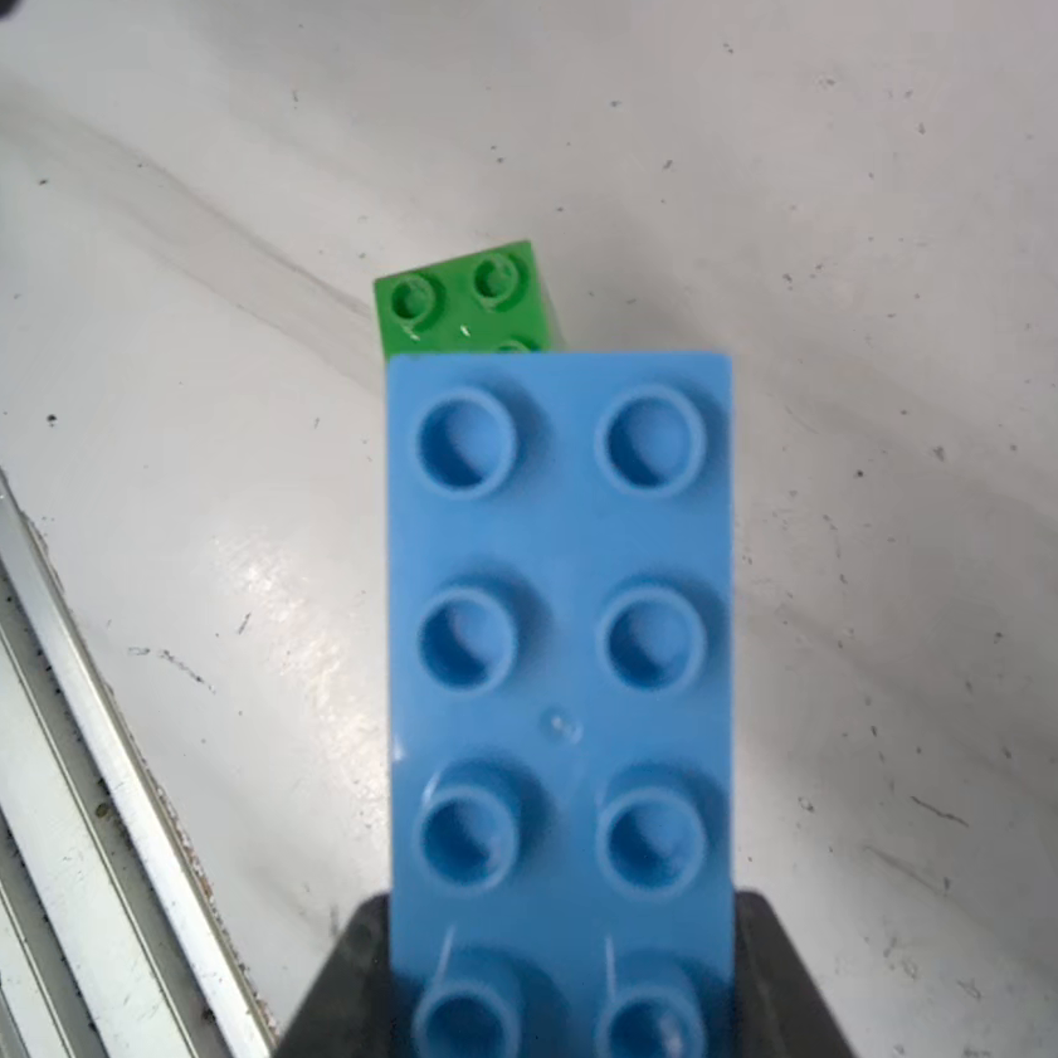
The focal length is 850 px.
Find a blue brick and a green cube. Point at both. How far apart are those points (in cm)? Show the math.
Blue brick: at (561, 461), depth ≈ 7.8 cm
Green cube: at (469, 303), depth ≈ 16.0 cm
Difference across the image ≈ 3.3 cm
Depth difference = 16.0 − 7.8 = 8.2 cm
Straight-line distance = √(difference across the image² + depth difference²) = √(3.3² + 8.2²) = 8.8 cm
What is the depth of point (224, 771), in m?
0.226
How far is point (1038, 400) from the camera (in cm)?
21.8
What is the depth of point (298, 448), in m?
0.240
